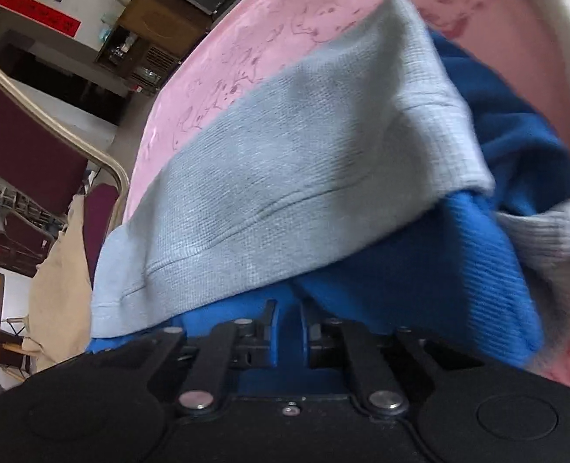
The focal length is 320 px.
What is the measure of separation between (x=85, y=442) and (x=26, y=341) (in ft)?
1.991

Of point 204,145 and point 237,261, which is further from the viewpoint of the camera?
point 204,145

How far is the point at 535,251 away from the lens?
0.084m

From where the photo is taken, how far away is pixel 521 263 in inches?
3.59

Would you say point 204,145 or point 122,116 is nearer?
point 204,145

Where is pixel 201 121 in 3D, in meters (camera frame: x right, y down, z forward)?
(-0.106, -0.138, 0.382)

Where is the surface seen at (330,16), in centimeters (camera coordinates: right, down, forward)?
(4.2, -20.7, 26.0)

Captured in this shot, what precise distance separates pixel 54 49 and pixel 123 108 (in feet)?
4.180

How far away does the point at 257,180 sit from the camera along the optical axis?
19.5 cm

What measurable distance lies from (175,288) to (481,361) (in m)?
0.206

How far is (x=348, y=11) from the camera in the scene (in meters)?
0.243

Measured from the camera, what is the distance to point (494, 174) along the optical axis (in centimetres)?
9.9

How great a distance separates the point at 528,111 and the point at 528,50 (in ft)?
0.231

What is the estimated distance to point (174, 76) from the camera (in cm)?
55.1

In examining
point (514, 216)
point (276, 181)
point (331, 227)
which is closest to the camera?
point (514, 216)

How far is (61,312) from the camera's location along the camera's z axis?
418 mm

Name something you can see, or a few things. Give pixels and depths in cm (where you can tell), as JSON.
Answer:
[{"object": "maroon chair", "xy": [21, 138]}, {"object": "grey ribbed cuff", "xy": [547, 234], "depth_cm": 7.9}]

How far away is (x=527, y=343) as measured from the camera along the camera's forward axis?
0.255 feet
